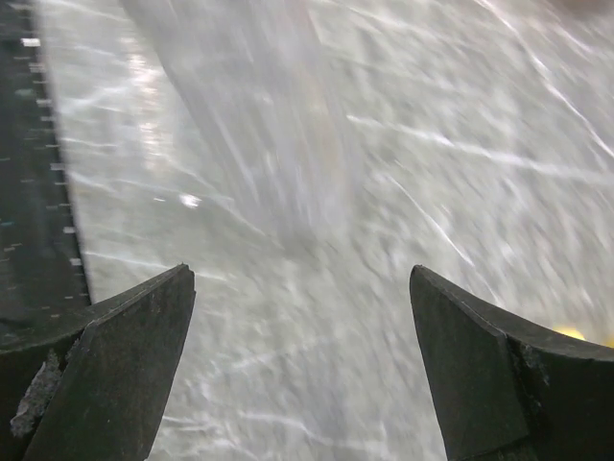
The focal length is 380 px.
Measured from the camera, the farther of the surface at (399, 302) and the surface at (128, 400) is the surface at (399, 302).
Between the surface at (271, 42) and the surface at (128, 400), the distance is twenty-four centimetres.
The distance between the lens and the surface at (192, 200) is twenty-five centimetres.
From where the picture was taken, the surface at (29, 286) is about twenty-four centimetres away.
The camera sees the surface at (68, 174) at a depth of twenty-four centimetres.
In camera coordinates, the surface at (271, 42) has a depth of twenty-six centimetres.
